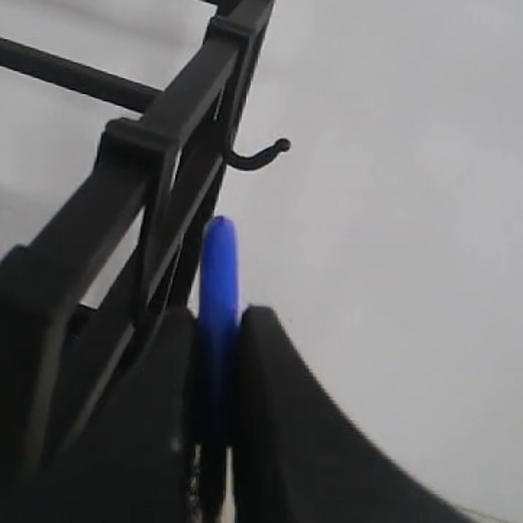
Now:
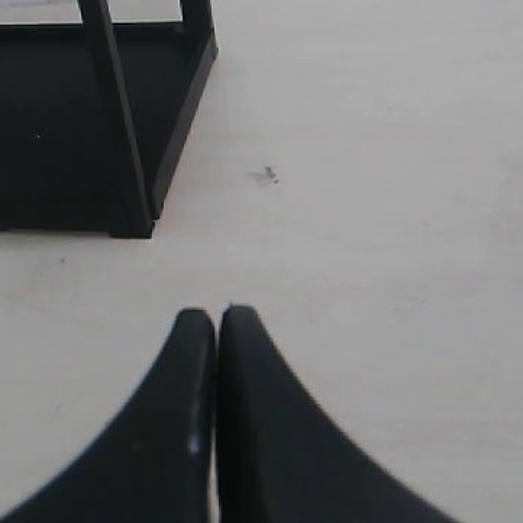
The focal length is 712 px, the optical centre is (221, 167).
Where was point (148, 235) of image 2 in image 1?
out of view
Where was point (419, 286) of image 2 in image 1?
out of view
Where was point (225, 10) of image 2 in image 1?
hidden
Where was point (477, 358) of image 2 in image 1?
out of view
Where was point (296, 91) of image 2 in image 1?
out of view
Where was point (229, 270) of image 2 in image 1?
out of view
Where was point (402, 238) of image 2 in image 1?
out of view
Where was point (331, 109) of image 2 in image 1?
out of view
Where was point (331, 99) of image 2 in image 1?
out of view
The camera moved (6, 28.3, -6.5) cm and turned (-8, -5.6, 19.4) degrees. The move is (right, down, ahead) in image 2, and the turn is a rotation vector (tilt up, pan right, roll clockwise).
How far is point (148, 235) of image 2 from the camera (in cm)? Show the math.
Same point in image 1: out of view, so can't triangulate
Depth ~ 40.2 cm
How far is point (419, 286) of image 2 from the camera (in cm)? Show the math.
Same point in image 1: out of view, so can't triangulate
Depth ~ 35.6 cm
